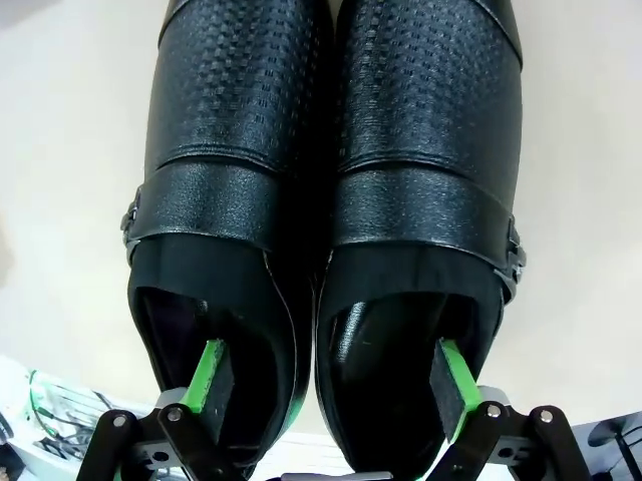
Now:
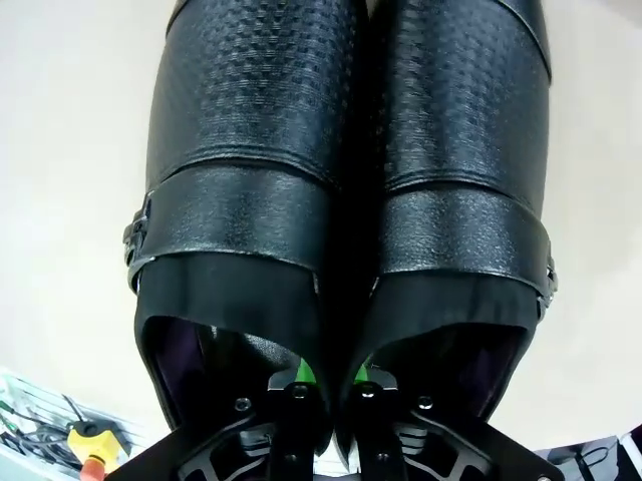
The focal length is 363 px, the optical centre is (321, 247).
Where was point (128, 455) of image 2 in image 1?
hidden
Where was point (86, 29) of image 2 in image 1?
[86, 53]
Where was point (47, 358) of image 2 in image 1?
[79, 357]
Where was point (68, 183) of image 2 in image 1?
[85, 193]
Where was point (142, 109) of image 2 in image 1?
[144, 120]
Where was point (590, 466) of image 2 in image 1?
[630, 446]
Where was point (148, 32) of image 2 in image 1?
[141, 50]
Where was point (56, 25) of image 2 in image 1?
[59, 52]
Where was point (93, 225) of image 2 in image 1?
[111, 229]
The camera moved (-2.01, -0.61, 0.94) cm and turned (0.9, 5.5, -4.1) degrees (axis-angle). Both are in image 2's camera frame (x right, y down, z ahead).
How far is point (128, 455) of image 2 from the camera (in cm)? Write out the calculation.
In image 1: hidden, so can't triangulate
Depth ≈ 45.6 cm
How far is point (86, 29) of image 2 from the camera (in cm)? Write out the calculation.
In image 1: (86, 53)
Lens distortion: too large to triangulate
Depth ≈ 14.0 cm
